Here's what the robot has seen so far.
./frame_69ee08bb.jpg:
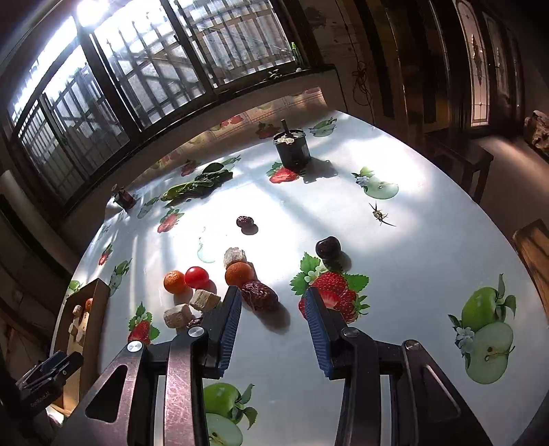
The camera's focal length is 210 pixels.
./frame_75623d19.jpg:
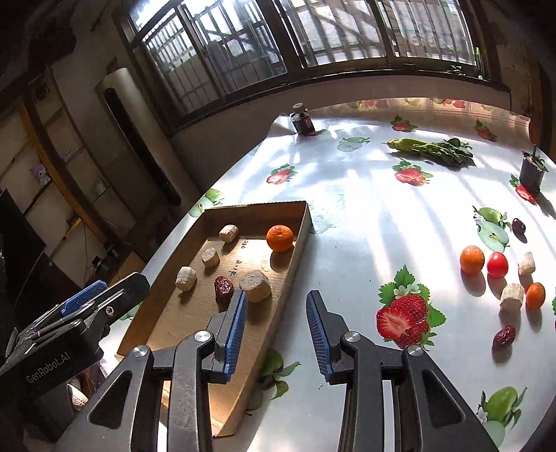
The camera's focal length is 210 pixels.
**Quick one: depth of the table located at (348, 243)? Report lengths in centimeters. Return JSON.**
{"result_cm": 26}

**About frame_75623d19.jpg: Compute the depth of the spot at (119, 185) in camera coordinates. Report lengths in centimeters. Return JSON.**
{"result_cm": 148}

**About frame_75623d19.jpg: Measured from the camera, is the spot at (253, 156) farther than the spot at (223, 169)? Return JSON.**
{"result": false}

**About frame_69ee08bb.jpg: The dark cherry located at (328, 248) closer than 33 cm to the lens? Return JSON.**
{"result": true}

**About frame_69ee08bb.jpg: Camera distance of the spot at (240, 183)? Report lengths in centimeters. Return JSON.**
{"result_cm": 41}

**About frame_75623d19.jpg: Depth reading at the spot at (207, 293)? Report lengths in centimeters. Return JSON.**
{"result_cm": 28}

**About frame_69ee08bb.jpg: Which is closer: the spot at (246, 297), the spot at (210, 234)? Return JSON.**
{"result": "spot at (246, 297)"}

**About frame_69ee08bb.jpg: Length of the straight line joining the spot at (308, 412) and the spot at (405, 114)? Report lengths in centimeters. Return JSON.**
{"result_cm": 134}

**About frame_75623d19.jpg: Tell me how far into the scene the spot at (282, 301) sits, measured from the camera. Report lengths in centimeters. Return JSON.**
{"result_cm": 22}

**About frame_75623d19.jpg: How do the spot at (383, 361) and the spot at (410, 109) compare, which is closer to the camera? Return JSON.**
{"result": "spot at (383, 361)"}

